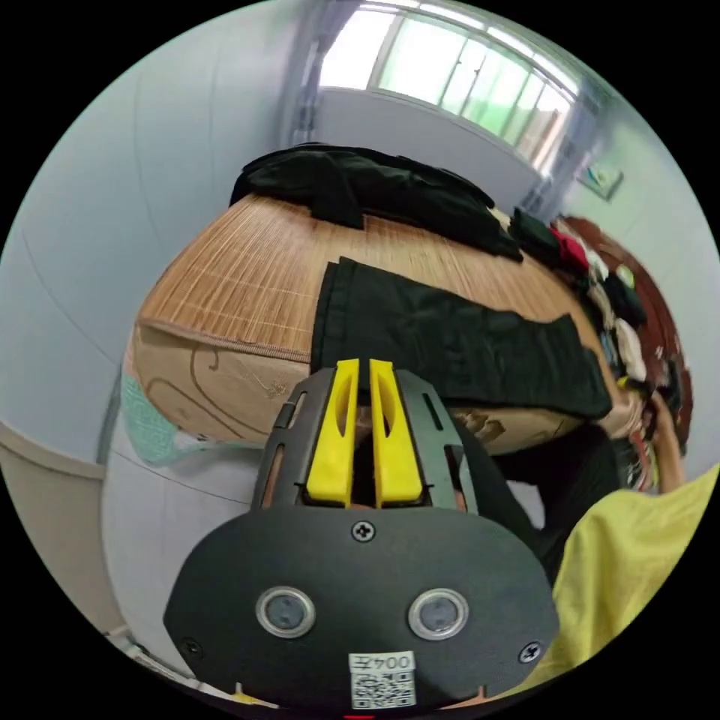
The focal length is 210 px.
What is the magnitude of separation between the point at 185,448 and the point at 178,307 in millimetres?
281

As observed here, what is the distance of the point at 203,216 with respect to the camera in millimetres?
759

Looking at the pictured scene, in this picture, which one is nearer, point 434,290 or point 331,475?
point 331,475

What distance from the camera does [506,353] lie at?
348 mm

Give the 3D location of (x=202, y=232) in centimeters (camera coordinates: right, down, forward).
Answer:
(-29.9, -25.3, 28.1)

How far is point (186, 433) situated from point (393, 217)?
0.698 metres

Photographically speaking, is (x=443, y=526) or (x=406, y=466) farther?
(x=406, y=466)

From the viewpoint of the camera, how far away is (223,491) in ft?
1.802

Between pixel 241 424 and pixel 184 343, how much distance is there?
13.7 cm

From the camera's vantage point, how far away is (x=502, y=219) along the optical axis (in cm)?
105.6

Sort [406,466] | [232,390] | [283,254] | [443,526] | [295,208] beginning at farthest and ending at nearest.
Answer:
[295,208]
[283,254]
[232,390]
[406,466]
[443,526]

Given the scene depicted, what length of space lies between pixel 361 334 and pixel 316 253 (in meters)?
0.199

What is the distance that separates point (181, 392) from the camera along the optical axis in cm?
23.6

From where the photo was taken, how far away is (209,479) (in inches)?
21.81

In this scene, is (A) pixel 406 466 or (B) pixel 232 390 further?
(B) pixel 232 390

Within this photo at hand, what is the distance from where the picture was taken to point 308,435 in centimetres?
7.7

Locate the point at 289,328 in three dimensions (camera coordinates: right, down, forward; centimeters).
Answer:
(-9.3, -4.9, 25.9)

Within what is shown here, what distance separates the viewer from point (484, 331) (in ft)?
1.178

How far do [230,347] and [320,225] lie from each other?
350 mm

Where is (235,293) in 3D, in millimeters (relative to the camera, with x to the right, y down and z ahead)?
(-175, -102, 255)

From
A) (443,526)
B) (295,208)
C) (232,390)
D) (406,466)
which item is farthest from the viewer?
(295,208)

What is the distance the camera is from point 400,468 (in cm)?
6.8

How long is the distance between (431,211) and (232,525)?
70.9 centimetres
